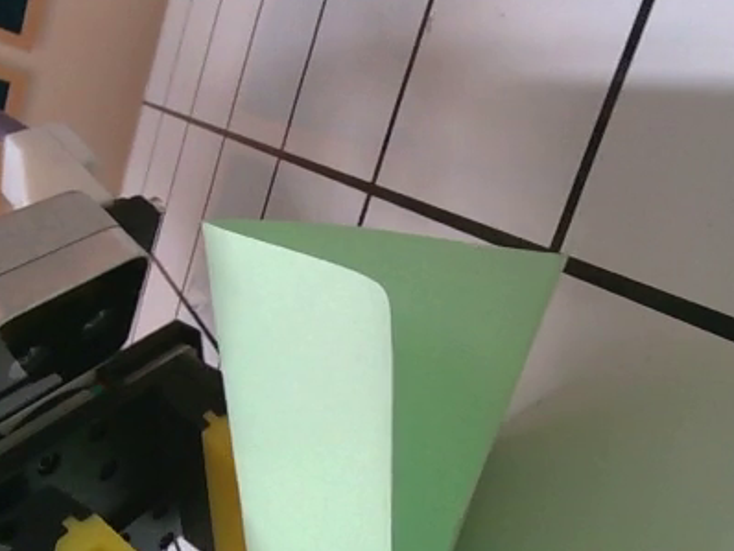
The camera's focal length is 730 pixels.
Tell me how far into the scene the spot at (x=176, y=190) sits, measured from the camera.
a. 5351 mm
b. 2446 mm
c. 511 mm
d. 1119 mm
c

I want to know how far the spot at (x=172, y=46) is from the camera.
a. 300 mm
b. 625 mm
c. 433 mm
b

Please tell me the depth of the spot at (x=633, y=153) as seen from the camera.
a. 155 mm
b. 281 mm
a

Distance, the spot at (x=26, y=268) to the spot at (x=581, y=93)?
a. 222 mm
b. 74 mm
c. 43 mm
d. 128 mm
d

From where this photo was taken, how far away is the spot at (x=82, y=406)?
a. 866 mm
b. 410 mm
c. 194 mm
c

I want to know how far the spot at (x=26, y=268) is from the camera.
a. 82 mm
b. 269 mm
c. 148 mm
c

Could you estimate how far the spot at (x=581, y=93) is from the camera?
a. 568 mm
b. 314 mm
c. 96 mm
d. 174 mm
d

